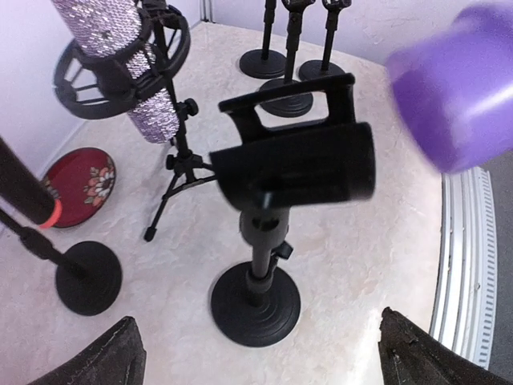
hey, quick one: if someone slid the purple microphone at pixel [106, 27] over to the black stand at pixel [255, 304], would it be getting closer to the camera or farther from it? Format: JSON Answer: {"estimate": "farther"}
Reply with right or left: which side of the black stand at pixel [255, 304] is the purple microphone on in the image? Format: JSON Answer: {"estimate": "left"}
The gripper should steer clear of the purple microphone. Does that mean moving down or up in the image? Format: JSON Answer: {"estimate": "down"}
